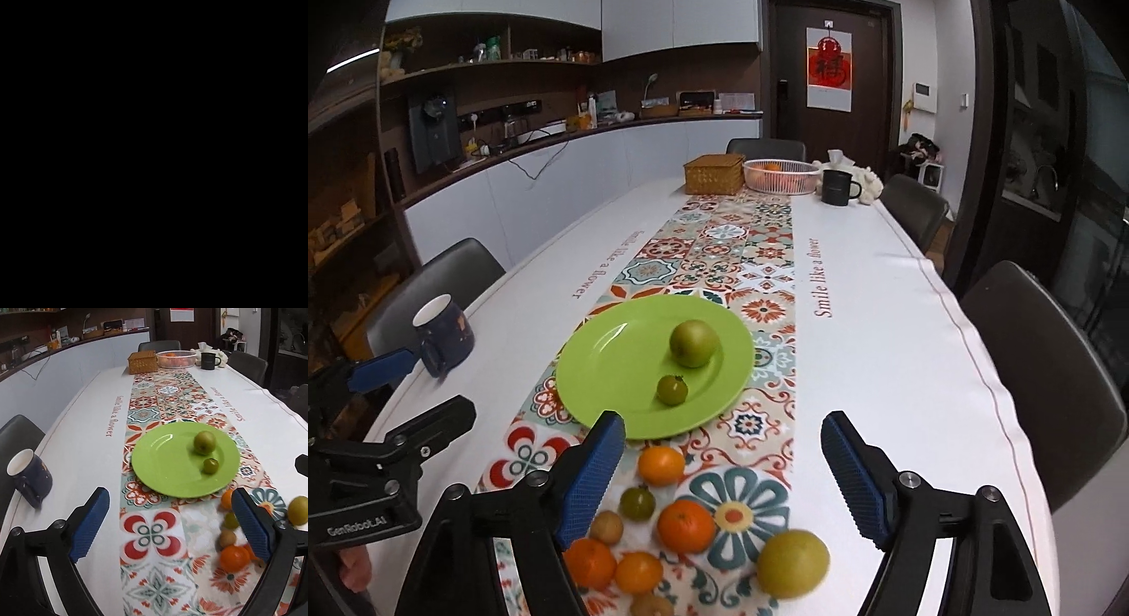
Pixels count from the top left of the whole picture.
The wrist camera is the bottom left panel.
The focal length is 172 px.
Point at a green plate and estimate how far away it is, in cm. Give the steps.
Pixel: (167, 465)
Endpoints: (131, 456), (239, 463)
Apparent span = sqrt((239 - 131)**2 + (463 - 456)**2) = 108 px
Actual span ~ 21.7 cm
Depth = focal length * actual span / apparent span = 172 * 21.7 / 108 = 34.6 cm
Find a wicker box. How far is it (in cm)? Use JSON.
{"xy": [143, 362], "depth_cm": 86.7}
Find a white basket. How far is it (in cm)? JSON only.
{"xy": [176, 359], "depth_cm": 90.1}
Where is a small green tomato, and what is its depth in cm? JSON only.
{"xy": [210, 465], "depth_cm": 30.7}
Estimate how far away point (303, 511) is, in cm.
19.2
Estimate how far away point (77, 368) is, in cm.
163.6
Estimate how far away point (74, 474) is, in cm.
33.7
